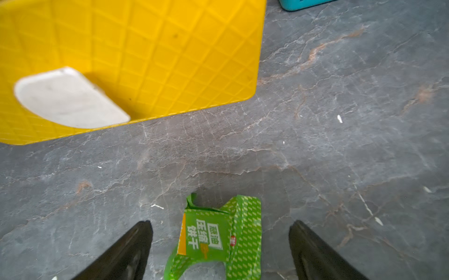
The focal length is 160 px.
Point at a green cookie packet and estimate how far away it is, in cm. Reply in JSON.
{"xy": [220, 235], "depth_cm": 12.4}
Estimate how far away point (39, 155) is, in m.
0.210
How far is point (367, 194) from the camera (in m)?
0.135
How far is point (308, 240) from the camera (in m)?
0.076
